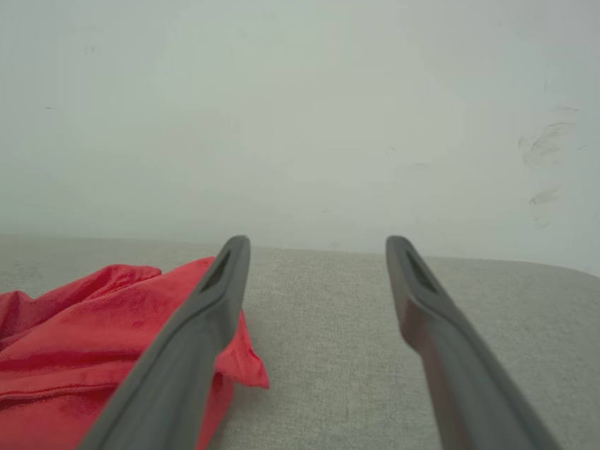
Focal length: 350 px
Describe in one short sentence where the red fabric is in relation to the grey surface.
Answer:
The red fabric is on the grey surface.
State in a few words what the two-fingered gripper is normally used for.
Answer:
Grasping and holding objects
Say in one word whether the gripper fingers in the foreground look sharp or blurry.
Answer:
Blurry
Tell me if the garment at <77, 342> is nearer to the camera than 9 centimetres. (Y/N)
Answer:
N
